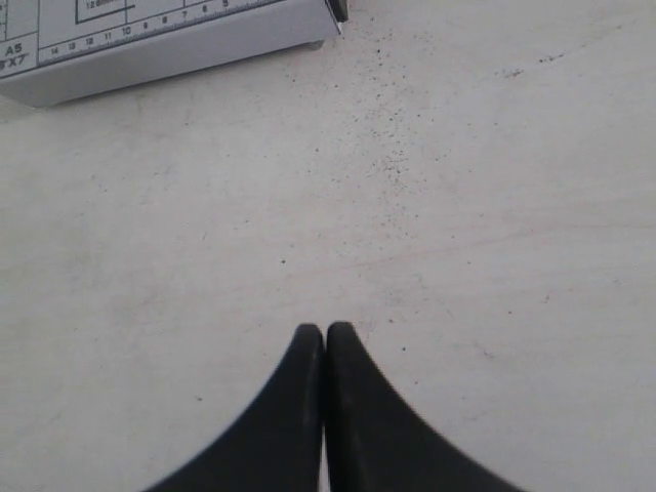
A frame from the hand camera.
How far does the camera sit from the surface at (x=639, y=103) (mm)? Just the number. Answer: 202
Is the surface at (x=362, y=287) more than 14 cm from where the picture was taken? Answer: yes
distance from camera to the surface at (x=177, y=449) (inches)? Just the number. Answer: 9.1
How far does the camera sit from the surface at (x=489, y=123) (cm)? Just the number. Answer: 21.7
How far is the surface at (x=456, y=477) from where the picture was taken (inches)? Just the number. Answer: 2.4
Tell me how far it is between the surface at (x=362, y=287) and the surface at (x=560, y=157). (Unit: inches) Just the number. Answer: 3.8
